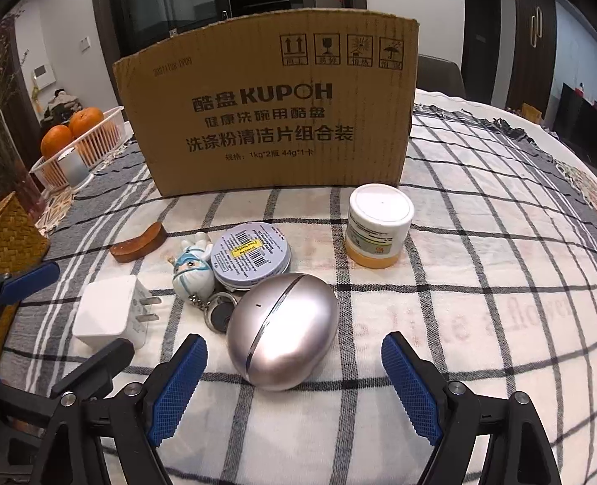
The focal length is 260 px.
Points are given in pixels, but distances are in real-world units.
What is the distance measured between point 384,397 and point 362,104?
0.182m

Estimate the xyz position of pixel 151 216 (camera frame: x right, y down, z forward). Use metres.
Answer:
(-0.141, -0.028, 0.218)

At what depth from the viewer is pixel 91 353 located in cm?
12.3

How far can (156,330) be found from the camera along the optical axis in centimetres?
13.7

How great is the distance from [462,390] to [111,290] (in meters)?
0.193

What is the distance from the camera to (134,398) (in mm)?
57

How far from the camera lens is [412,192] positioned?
8.38 inches

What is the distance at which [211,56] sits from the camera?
0.435 feet

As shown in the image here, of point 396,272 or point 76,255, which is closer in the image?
point 396,272

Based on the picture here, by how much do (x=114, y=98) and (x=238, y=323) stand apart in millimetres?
1898

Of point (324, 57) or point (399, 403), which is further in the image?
point (324, 57)

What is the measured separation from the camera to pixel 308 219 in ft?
0.637

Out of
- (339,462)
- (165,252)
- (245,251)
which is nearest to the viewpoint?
(339,462)

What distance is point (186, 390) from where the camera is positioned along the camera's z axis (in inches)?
3.18

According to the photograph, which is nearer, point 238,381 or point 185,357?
point 185,357

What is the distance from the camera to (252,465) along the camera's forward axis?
0.084m

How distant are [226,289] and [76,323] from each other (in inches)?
4.39

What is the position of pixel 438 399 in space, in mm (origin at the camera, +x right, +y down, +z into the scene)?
(45, 49, 61)

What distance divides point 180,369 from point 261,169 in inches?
6.66

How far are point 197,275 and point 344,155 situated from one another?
14.0 centimetres

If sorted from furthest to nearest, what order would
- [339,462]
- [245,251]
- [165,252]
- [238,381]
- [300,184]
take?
[300,184], [165,252], [245,251], [238,381], [339,462]

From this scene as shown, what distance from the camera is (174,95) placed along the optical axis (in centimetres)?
15.3

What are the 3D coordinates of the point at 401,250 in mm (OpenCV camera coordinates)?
(72, 4, 168)
